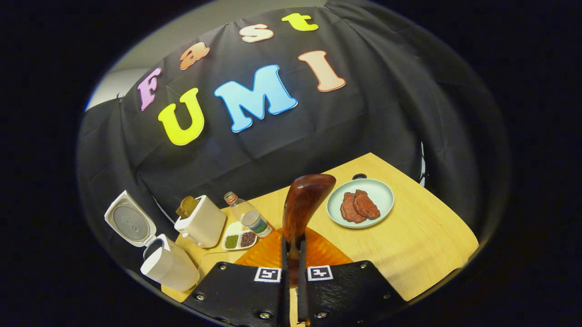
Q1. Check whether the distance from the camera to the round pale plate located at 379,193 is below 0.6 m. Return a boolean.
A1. True

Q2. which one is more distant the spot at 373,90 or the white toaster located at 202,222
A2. spot at 373,90

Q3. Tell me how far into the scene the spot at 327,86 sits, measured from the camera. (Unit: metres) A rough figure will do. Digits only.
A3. 0.62

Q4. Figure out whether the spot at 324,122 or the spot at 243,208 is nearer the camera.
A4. spot at 243,208

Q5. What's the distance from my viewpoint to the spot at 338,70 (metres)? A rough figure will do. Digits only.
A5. 0.59

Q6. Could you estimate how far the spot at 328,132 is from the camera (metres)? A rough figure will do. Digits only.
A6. 0.71

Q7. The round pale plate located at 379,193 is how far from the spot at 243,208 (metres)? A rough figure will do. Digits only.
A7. 0.38

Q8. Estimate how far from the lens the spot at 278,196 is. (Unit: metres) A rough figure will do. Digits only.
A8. 0.63

